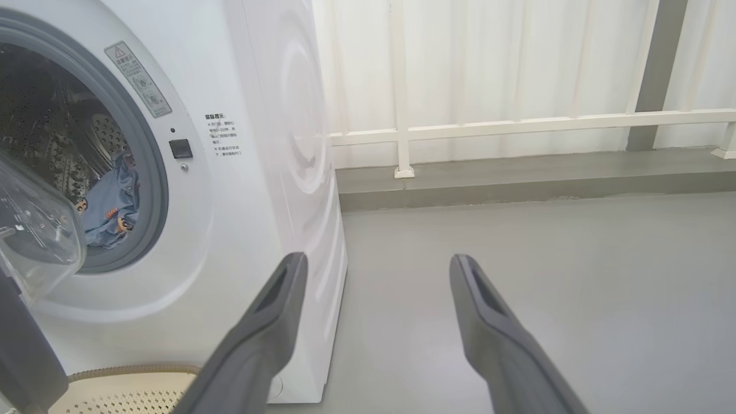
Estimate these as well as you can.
Question: Need depth of the white railing near (522, 121) from the camera. I need it in cm. No need to be exact. Just the number.
Answer: 135

Question: the depth at point (30, 17)? I need it in cm. No need to be exact. Just the number.
Answer: 38

Question: For this image, determine the depth of point (452, 239). I need it in cm. No need to be exact. Just the number.
Answer: 110

Question: the camera and point (332, 258) less than 170 centimeters apart?
Answer: Yes.

